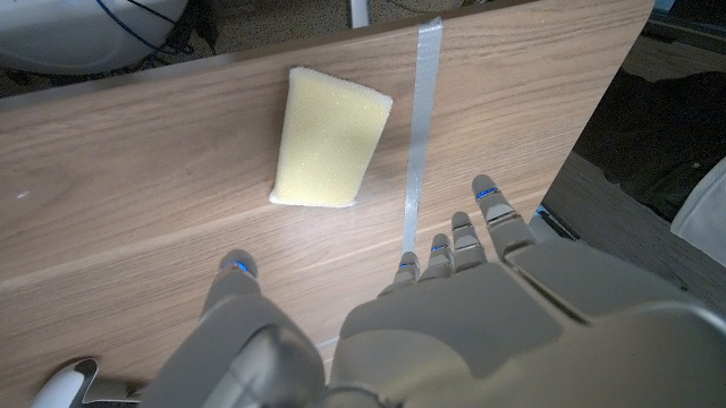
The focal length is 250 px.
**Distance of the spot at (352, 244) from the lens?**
Roughly 31.1 cm from the viewpoint.

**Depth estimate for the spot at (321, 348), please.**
Approximately 50.6 cm.

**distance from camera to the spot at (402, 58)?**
It's roughly 18.4 cm from the lens.

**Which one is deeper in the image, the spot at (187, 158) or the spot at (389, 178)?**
The spot at (389, 178), it's more distant.

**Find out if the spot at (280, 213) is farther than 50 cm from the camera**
no

